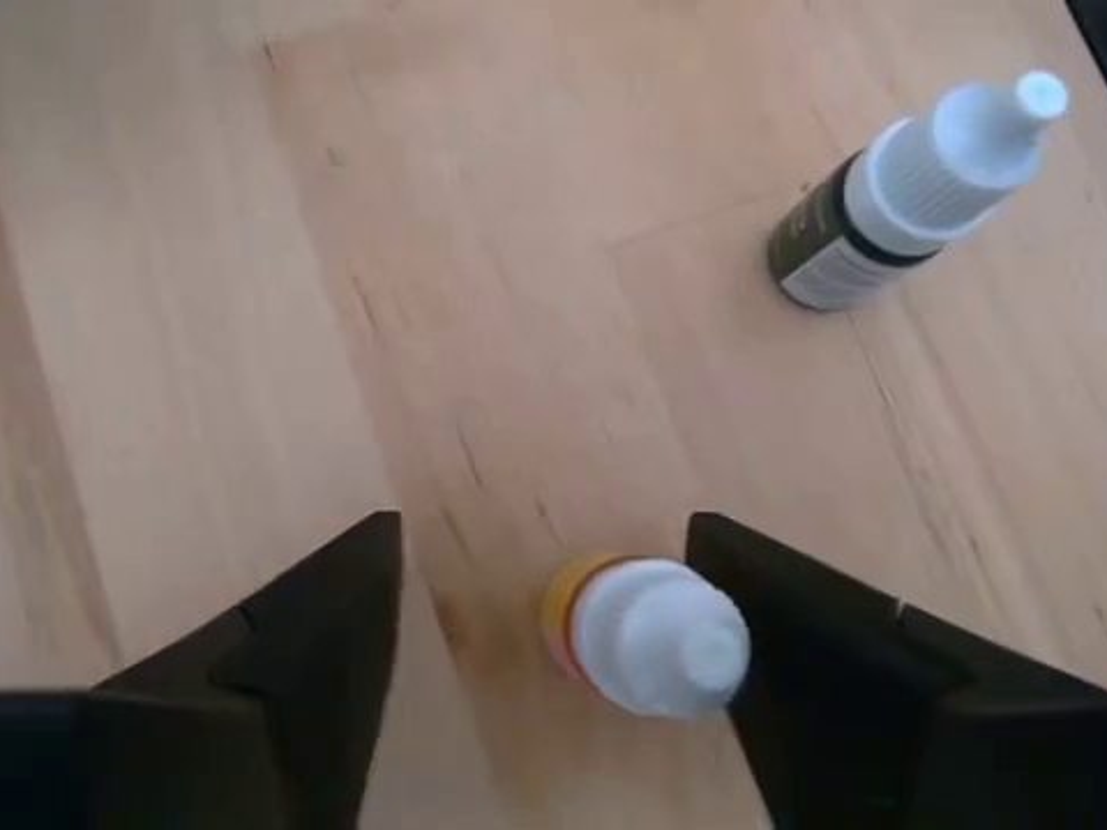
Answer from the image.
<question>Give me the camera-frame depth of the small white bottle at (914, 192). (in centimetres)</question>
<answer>About 9.3 centimetres</answer>
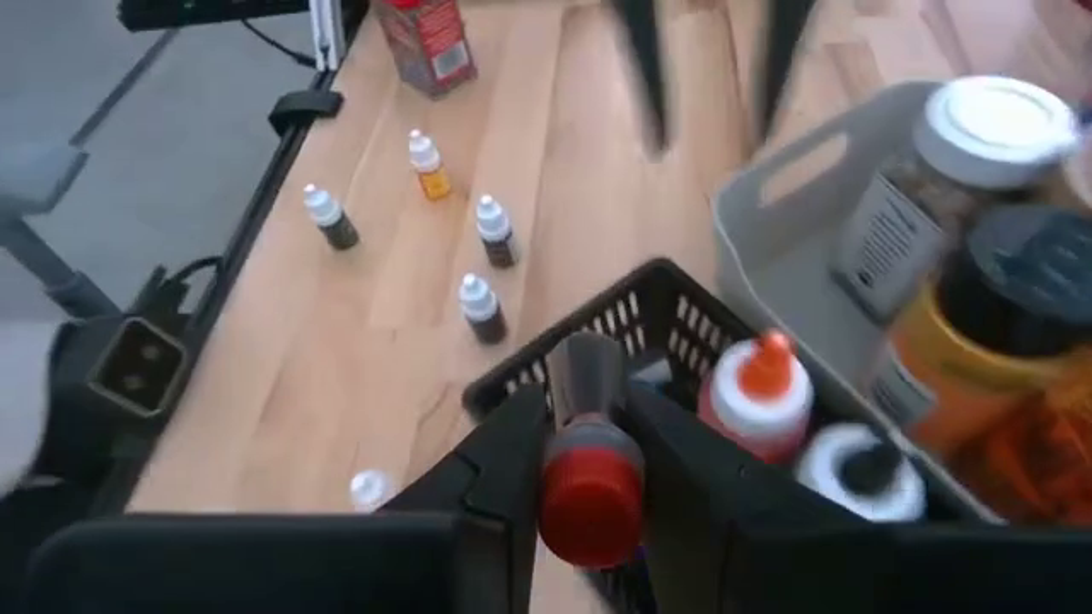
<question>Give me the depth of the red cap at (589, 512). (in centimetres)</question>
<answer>About 8.0 centimetres</answer>
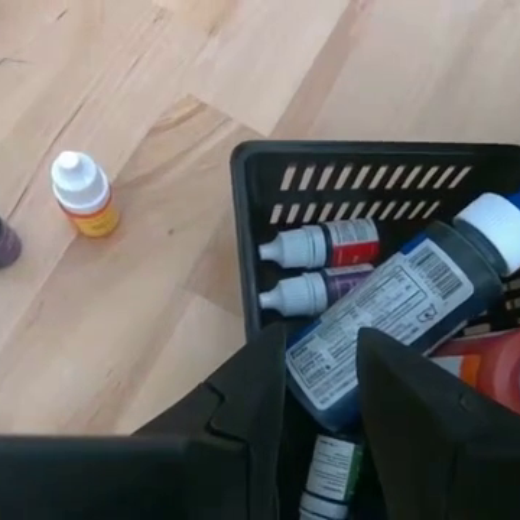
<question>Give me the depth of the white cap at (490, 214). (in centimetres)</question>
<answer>About 15.1 centimetres</answer>
